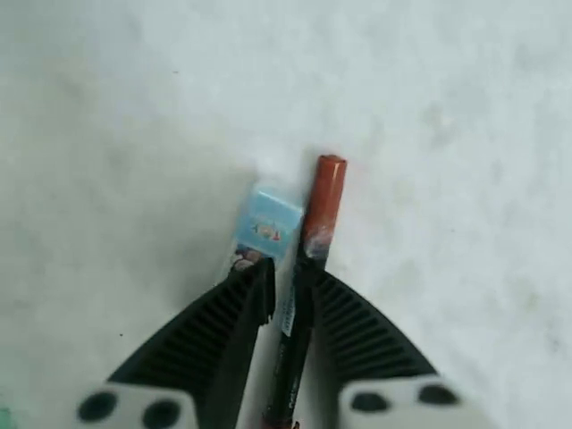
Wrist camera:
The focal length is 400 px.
<question>Let me know the depth of the pen at column 308, row 242. Reply in plain English.</question>
<answer>I'd estimate 5.3 inches.</answer>
<question>Work out how far the small blue-labelled eraser at column 269, row 228 is from the camera's viewpoint. Reply in plain English.</question>
<answer>5.4 inches or so.</answer>
<question>Distance of the spot at pixel column 136, row 196 from the lens? Reply in plain English.</question>
<answer>5.8 inches from the camera.</answer>
<question>How far back from the lens is the spot at pixel column 183, row 244? Reply in plain English.</question>
<answer>Approximately 5.9 inches.</answer>
